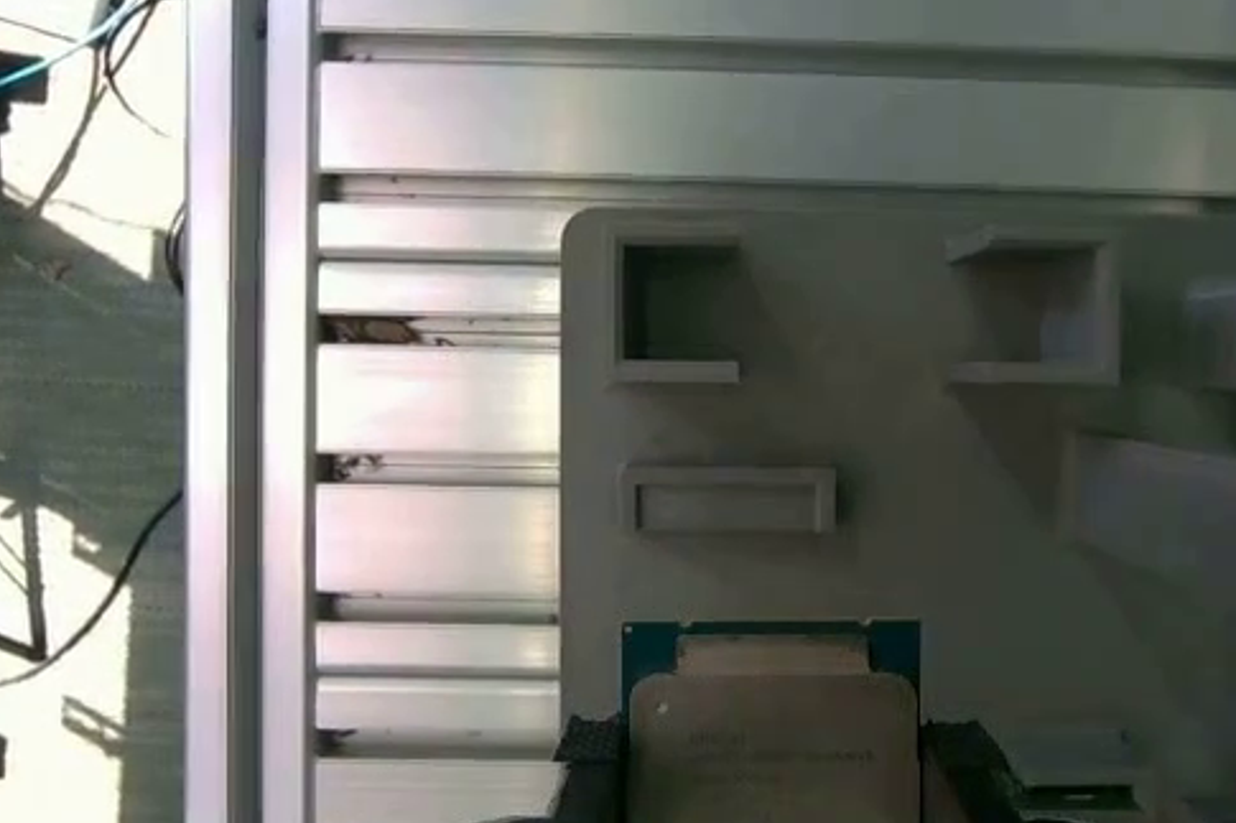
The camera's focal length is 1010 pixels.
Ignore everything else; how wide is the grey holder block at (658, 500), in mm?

18 mm

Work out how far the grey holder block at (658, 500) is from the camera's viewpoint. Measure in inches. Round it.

11 in

